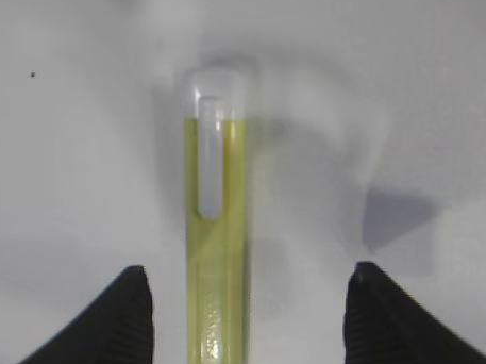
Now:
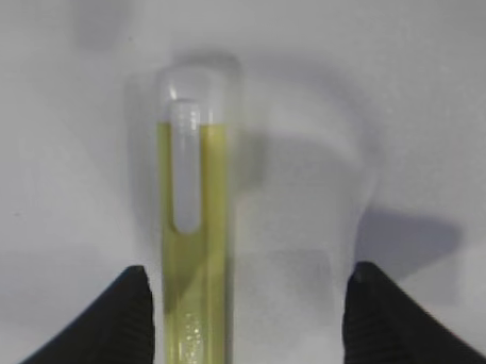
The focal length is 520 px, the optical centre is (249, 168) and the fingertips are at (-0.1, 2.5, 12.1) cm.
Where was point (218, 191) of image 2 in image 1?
[238, 179]
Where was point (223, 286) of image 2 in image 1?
[242, 268]
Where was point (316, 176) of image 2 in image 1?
[322, 161]
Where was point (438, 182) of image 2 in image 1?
[428, 166]
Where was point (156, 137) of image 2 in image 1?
[183, 133]
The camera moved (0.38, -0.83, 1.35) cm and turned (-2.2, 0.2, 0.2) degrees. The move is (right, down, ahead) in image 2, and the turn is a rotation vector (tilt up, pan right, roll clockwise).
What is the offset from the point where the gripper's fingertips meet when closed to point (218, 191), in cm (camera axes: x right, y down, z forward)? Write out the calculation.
In image 1: (238, 179)
Lens distortion: small
Without the rotation = (238, 179) rotated by (2.2, -0.2, -0.2) degrees = (236, 159)
Shift in y = 159 - 191 = -32 px
Pixels from centre = 159 - 168 = -9 px
Depth = (focal length * move down - pixels from centre * move ahead) / shift = (520 * (-0.83) - (-9) * 1.35) / (-32) = (-431.6 - (-12.15)) / (-32) = -419.45 / (-32) = 13.1 cm
Right of the camera = (x - centre x) * depth / focal length = (218 - 249) * 13.1 / 520 = -0.8 cm
Down from the camera = (y - centre y) * depth / focal length = (191 - 168) * 13.1 / 520 = 0.6 cm
From the fingertips = (right, down, depth) - fingertips = (-0.8, 0.6, 13.1) - (-0.1, 2.5, 12.1) = (-0.7, -1.9, 1.0) cm
Is that point where the fingertips would close? no
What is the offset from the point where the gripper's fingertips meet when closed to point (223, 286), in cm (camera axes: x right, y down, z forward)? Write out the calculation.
In image 1: (242, 268)
Lens distortion: small
Without the rotation = (242, 268) rotated by (2.2, -0.2, -0.2) degrees = (241, 247)
Shift in y = 247 - 286 = -39 px
Pixels from centre = 247 - 168 = 79 px
Depth = (focal length * move down - pixels from centre * move ahead) / shift = (520 * (-0.83) - 79 * 1.35) / (-39) = (-431.6 - 106.65) / (-39) = -538.25 / (-39) = 13.8 cm
Right of the camera = (x - centre x) * depth / focal length = (223 - 249) * 13.8 / 520 = -0.7 cm
Down from the camera = (y - centre y) * depth / focal length = (286 - 168) * 13.8 / 520 = 3.1 cm
From the fingertips = (right, down, depth) - fingertips = (-0.7, 3.1, 13.8) - (-0.1, 2.5, 12.1) = (-0.6, 0.6, 1.7) cm
Is that point where the fingertips would close? maybe
